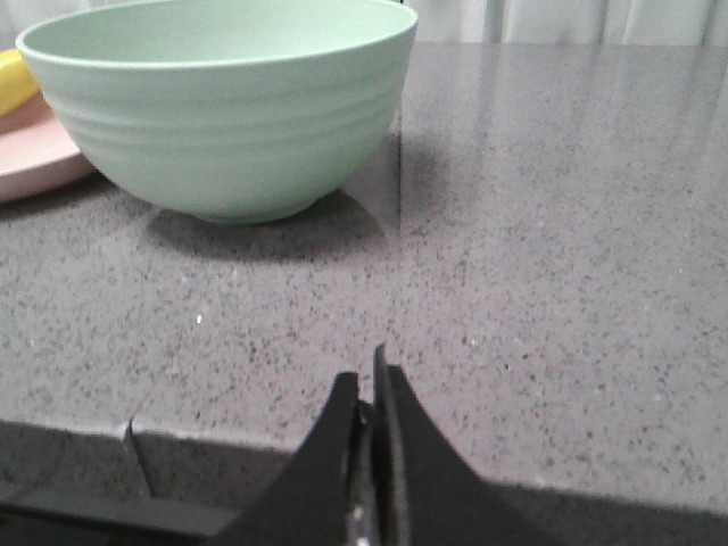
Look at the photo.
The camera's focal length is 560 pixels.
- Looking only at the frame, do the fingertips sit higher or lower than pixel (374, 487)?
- Higher.
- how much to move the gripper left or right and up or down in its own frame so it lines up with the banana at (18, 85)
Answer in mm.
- 263 mm to the left, 44 mm up.
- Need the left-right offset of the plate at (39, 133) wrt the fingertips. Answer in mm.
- 247 mm to the left.
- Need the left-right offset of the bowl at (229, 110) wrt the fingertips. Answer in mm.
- 56 mm to the left.
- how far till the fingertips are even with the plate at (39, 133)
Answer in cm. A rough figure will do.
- Approx. 33 cm.
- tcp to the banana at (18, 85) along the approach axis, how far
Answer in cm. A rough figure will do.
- Approx. 35 cm.
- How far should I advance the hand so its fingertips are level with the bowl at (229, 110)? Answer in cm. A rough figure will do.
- Approx. 13 cm.
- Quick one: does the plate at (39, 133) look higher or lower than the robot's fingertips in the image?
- Higher.
